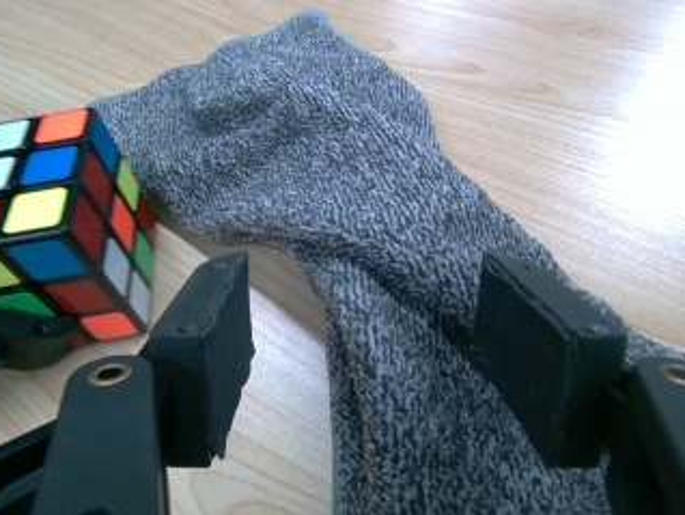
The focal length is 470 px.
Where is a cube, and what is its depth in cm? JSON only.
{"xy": [9, 216], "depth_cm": 12.6}
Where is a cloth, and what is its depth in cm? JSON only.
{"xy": [334, 162], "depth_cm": 15.4}
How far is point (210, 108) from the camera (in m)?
0.190
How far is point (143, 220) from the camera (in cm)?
18.0
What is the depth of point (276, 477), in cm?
13.3
